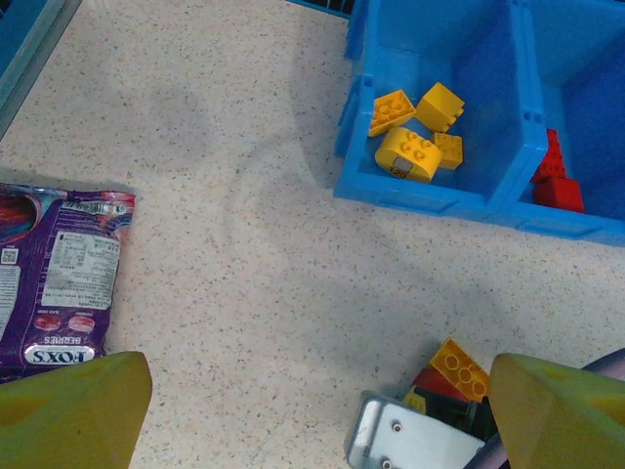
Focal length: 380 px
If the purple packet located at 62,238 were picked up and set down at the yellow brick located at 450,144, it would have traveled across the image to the right.
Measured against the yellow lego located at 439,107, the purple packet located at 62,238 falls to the left in the image.
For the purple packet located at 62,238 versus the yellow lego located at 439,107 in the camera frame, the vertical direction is down.
